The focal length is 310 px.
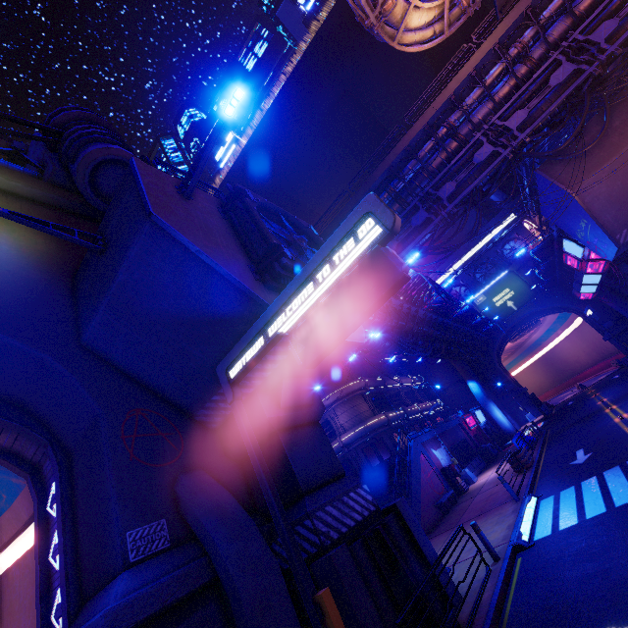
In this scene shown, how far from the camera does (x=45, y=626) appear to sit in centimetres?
848

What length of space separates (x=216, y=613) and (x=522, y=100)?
26402 millimetres

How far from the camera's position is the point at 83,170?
38.4 ft

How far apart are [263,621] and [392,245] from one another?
20039 millimetres

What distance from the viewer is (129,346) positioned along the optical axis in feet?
30.7

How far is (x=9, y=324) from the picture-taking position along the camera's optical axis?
8555 millimetres

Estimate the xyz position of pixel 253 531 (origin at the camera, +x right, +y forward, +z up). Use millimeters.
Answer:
(-1457, 7582, -5248)

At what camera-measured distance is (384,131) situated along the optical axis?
67.2 meters

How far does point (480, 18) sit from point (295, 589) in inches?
3347

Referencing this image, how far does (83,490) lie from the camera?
8.57 meters

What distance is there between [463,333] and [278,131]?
197ft

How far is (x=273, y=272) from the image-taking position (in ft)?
28.0

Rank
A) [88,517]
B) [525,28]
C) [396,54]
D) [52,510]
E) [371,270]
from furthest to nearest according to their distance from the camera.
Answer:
[396,54] → [525,28] → [52,510] → [88,517] → [371,270]

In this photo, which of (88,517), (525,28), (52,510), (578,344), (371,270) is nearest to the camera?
(371,270)

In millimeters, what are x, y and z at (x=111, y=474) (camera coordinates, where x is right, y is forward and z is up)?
(-5001, 7750, -3960)

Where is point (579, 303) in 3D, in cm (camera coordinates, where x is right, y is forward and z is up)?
(3614, 4275, 140)

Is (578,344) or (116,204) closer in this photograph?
(116,204)

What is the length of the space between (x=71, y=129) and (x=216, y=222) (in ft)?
32.6

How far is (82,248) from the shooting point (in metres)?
12.2

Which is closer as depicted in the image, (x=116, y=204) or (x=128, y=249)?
(x=128, y=249)

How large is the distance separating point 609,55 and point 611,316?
119ft

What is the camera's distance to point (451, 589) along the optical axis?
8.50 meters

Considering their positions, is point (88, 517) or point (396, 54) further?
point (396, 54)
